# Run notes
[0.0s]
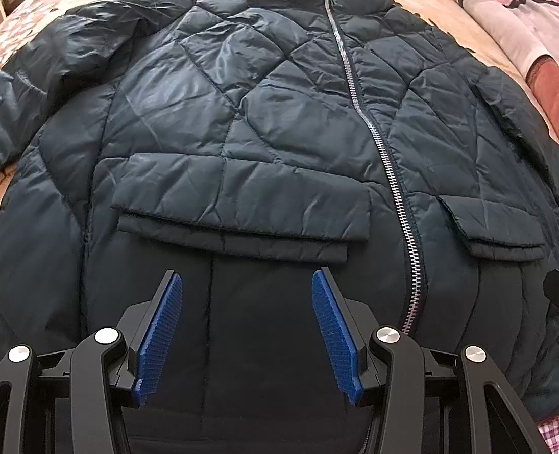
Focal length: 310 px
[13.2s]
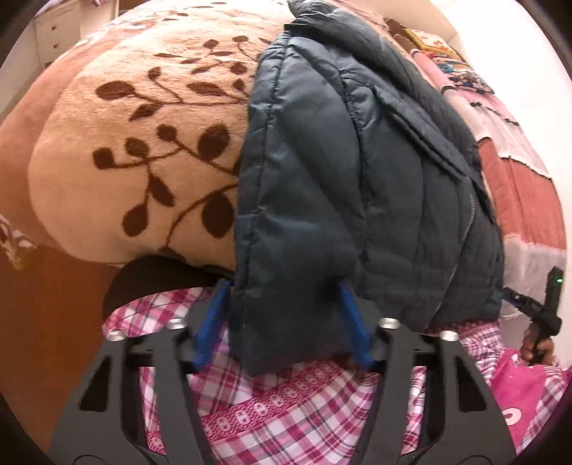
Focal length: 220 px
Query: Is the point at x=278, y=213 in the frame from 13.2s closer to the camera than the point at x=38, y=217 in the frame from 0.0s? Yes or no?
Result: yes
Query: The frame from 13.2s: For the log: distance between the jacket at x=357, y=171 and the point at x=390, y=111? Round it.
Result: 0.08 meters
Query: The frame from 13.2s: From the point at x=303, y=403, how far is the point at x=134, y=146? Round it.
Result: 0.18 meters
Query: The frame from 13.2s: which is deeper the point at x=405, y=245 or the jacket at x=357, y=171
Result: the point at x=405, y=245
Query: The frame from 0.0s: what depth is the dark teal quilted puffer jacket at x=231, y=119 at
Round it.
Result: 0.20 meters
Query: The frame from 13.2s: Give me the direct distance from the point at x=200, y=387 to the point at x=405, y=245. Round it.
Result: 0.16 meters
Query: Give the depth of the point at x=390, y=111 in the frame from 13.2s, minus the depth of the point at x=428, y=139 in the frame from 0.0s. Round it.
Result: -0.10 meters
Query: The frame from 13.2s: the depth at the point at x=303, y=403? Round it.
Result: 0.10 meters
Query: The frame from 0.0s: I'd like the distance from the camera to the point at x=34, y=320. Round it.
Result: 0.13 meters
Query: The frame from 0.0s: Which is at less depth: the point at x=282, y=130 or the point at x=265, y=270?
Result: the point at x=265, y=270
